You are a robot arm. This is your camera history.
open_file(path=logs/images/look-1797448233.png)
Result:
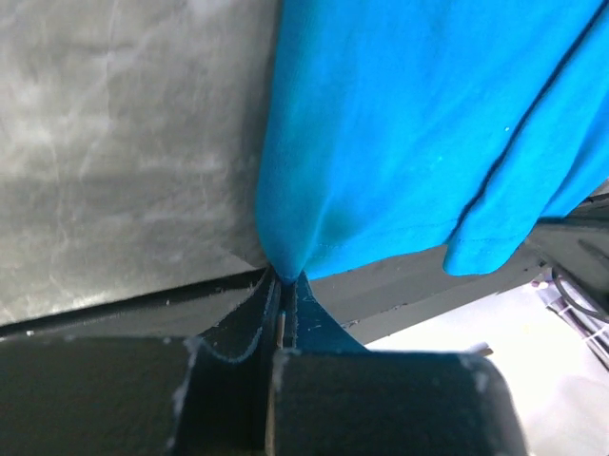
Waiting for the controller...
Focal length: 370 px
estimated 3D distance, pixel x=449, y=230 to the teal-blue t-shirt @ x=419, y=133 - 7.3 cm
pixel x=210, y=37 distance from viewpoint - 7.3 cm
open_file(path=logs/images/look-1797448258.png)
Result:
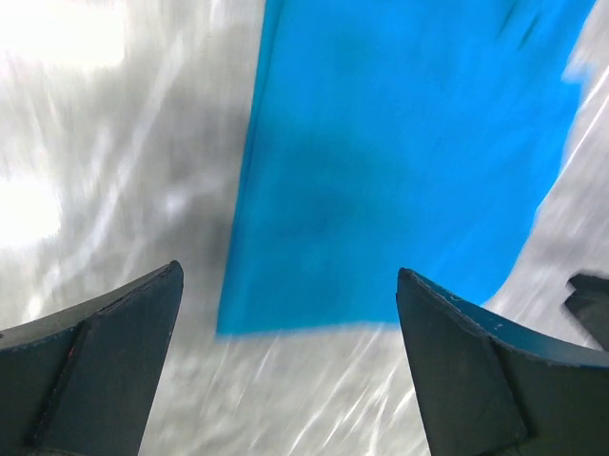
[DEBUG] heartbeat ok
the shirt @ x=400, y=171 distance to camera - 23.6 cm
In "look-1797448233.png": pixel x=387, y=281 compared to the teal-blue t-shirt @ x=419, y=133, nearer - the teal-blue t-shirt @ x=419, y=133
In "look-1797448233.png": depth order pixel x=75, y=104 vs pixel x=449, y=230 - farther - pixel x=449, y=230
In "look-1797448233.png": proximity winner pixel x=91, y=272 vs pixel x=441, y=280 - pixel x=91, y=272
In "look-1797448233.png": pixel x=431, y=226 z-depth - 17.0 cm
